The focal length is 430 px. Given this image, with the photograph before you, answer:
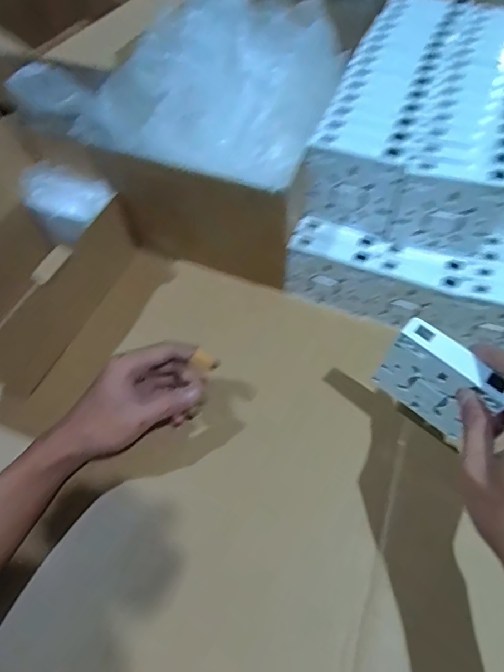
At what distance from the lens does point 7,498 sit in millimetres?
349

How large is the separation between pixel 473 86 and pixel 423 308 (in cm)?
21.5

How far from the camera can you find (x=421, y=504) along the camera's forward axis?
401 millimetres

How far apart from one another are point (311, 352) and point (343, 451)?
0.381 ft

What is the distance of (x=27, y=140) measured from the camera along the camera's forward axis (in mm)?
448

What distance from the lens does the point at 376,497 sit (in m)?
0.40

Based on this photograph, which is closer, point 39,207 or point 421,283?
point 421,283

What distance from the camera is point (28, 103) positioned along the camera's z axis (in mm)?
420

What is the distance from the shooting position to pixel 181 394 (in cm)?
37.8

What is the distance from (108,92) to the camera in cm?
44.0

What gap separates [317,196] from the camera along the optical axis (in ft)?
1.39

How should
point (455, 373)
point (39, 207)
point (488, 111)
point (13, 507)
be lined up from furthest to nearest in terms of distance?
point (39, 207)
point (488, 111)
point (13, 507)
point (455, 373)

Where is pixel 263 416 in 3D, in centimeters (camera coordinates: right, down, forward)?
(1.2, 8.2, 43.9)

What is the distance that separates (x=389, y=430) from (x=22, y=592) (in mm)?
356

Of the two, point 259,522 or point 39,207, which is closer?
point 259,522

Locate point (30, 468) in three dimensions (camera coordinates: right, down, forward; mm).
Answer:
(-181, 108, 355)

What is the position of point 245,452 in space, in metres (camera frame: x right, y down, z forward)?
(-0.006, 0.115, 0.427)

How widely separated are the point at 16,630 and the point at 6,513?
0.10 meters

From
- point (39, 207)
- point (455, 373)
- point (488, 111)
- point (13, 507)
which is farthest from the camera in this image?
point (39, 207)

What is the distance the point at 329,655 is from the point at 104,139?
51.5cm

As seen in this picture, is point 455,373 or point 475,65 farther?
point 475,65

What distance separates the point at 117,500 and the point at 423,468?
0.949 ft

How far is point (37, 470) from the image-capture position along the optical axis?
1.168 ft
